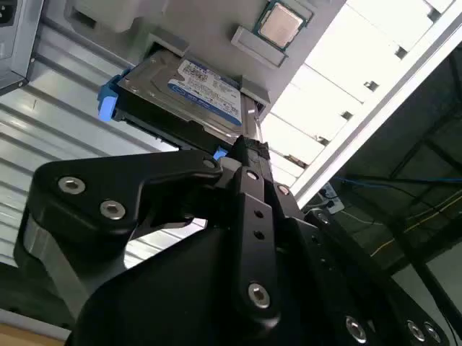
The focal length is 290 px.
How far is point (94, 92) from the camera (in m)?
0.321
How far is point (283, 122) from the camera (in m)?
0.338
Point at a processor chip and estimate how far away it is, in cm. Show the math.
Location: (281, 24)
Edges: (265, 16), (295, 35)
Span in pixels = sqrt((295 - 265)^2 + (35 - 16)^2) = 36 px
True span: about 3.4 cm
Distance from the camera = focal length * true span / span in pixels = 290 * 3.4 / 36 = 27.4 cm
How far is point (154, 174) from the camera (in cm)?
9.1
